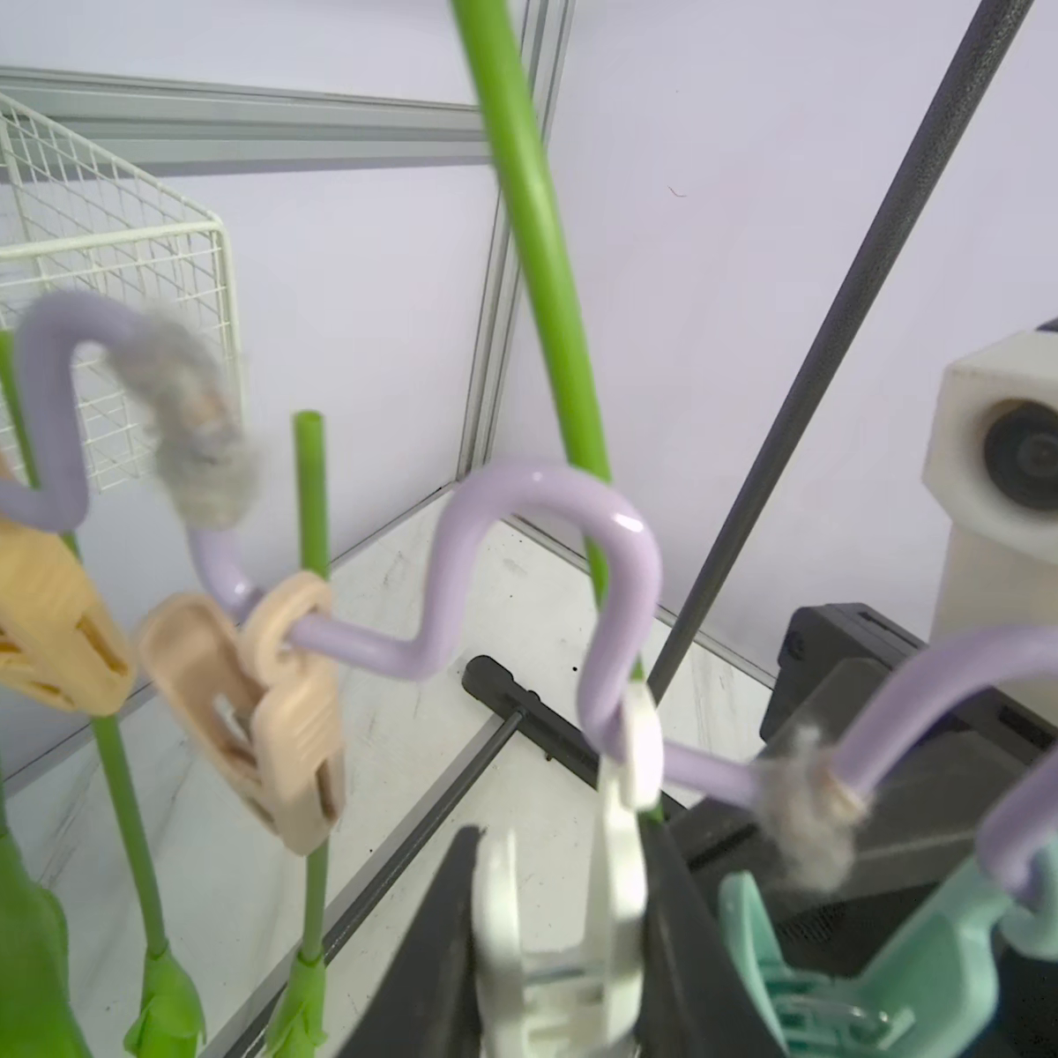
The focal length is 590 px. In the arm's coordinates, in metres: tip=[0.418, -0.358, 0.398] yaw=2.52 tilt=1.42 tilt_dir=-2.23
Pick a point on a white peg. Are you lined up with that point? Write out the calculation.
White peg: pixel (618, 880)
Spot straight below the gripper: (565, 857)
Error right in the image ≈ 0.002 m
Error up in the image ≈ -0.012 m
Image right, in the arm's axes = (cos(yaw), sin(yaw)) = (cos(2.52), sin(2.52)) = (-0.813, 0.582)
Image up, in the arm's axes = (-sin(yaw), cos(yaw)) = (-0.582, -0.813)
Move = error right · image right + error up · image up = 0.002 · (-0.813, 0.582) + (-0.012) · (-0.582, -0.813) = (0.005, 0.011) m
Goal = tip + move = (0.418, -0.358) + (0.005, 0.011) = (0.423, -0.347) m
Length of the move = √(0.005² + 0.011²) = 0.012 m
Lined up (within 0.02 m)? 0.012 < 0.02, so yes
